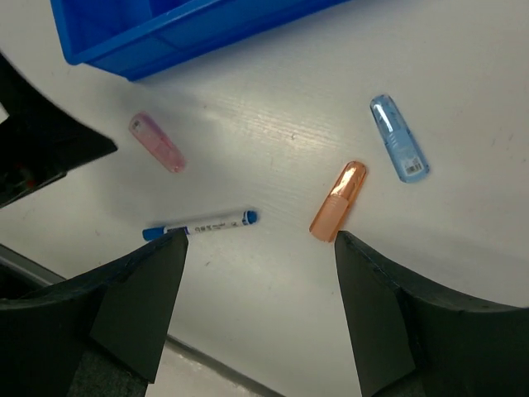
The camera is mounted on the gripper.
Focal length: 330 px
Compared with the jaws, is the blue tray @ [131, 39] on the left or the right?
left
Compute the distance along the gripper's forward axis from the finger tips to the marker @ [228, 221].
0.125 m
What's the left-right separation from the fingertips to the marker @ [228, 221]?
left 0.042 m
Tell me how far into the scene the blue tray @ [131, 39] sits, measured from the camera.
0.289 m
